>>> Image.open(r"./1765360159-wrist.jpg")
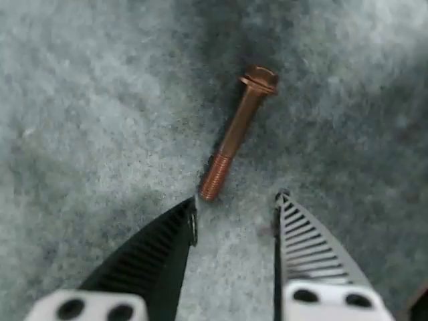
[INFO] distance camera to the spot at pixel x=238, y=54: 153 mm
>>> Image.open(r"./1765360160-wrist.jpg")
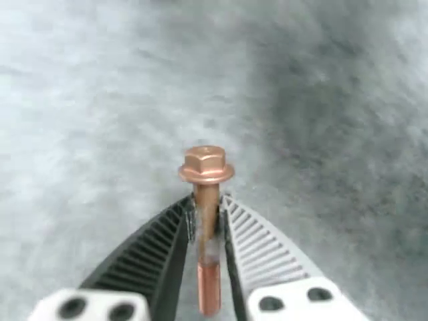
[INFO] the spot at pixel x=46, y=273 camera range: 210 mm
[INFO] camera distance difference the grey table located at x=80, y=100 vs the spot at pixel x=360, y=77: 53 mm
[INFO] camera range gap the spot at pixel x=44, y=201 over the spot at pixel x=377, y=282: 67 mm
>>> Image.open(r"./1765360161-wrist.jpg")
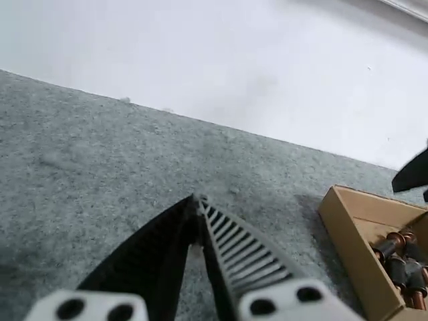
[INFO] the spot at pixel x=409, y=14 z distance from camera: 411 mm
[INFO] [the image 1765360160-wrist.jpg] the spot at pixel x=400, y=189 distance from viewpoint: 145 mm
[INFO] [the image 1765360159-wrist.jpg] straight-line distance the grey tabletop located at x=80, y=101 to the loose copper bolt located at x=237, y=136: 90 mm
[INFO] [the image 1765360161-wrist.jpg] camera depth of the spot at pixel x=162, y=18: 382 mm
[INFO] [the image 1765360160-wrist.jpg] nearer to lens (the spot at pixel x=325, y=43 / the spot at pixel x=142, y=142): the spot at pixel x=325, y=43
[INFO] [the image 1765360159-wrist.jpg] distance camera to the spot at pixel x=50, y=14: 157 mm
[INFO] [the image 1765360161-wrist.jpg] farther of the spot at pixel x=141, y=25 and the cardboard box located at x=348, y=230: the spot at pixel x=141, y=25
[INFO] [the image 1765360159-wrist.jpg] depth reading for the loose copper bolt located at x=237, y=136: 161 mm
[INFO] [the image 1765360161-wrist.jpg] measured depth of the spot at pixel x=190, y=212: 125 mm
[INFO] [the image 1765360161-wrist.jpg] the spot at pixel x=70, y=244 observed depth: 229 mm
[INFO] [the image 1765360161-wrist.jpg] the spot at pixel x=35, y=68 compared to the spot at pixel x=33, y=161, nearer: the spot at pixel x=33, y=161
